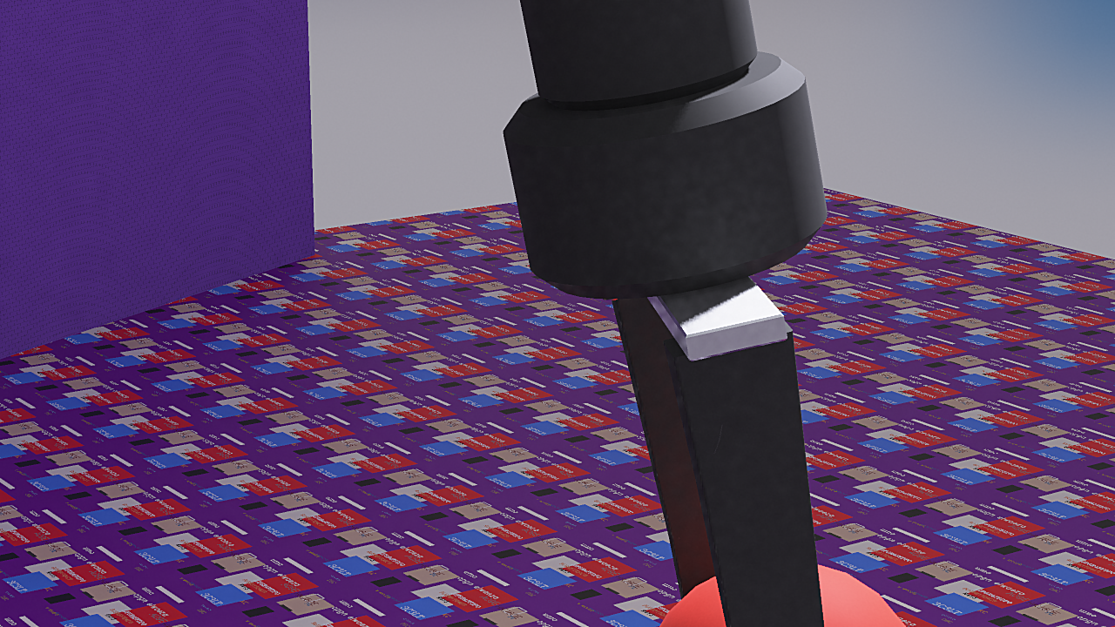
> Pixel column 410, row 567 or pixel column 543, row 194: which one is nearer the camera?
pixel column 543, row 194
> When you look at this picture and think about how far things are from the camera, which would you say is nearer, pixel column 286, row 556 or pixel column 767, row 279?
pixel column 286, row 556
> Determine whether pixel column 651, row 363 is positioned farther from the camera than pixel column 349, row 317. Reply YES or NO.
NO
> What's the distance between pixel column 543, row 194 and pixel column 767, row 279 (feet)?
about 16.9 ft
